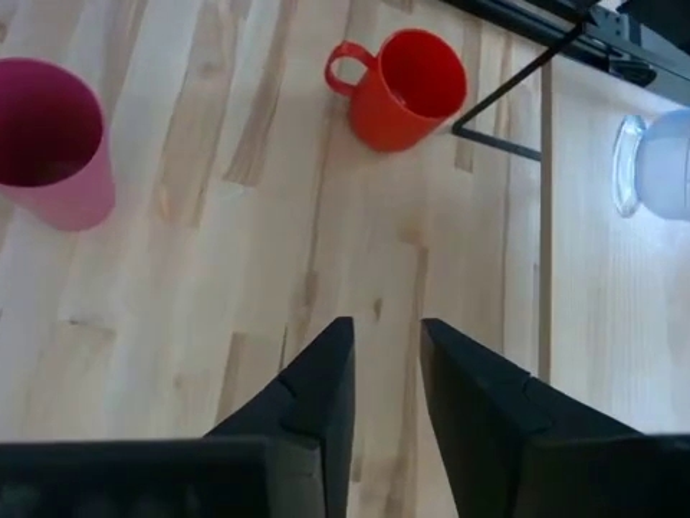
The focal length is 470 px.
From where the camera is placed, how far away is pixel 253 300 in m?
0.407

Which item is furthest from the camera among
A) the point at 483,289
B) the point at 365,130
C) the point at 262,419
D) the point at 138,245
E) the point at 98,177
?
the point at 483,289

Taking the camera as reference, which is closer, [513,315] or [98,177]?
[98,177]

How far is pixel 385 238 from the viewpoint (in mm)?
461

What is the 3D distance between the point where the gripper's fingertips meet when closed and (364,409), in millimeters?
334

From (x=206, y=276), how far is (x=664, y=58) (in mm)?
623

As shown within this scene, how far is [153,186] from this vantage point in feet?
1.303

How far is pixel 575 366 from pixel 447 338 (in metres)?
0.278

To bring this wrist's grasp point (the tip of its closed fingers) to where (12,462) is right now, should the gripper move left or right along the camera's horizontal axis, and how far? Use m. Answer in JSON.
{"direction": "left", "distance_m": 0.037}

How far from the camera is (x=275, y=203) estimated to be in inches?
16.94

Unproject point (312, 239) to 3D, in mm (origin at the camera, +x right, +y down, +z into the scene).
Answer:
(-30, -18, 436)

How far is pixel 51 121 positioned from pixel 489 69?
17.96 inches

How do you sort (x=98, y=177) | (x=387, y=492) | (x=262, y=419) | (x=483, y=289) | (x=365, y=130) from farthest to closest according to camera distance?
1. (x=483, y=289)
2. (x=365, y=130)
3. (x=387, y=492)
4. (x=98, y=177)
5. (x=262, y=419)

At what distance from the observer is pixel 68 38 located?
1.302 feet

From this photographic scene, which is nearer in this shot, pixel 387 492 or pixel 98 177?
pixel 98 177

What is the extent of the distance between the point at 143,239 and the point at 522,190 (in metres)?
0.402

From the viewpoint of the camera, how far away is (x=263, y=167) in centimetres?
43.3

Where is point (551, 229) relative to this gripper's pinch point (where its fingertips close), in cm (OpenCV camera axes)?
(13.9, -4.0, 23.2)

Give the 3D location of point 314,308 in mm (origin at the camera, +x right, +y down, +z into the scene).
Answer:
(-28, 45, 424)

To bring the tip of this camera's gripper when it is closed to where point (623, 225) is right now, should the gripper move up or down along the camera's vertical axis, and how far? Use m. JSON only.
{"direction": "up", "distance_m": 0.045}

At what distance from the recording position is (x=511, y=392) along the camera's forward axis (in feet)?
0.231

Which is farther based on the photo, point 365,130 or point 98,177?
point 365,130

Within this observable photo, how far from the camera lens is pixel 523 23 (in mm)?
563

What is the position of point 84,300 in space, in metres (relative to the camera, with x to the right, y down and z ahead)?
(-0.202, 0.032, 0.364)

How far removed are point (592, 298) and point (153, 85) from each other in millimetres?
403

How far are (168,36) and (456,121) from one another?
297 millimetres

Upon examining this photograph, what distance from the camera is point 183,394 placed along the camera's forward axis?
37.5 cm
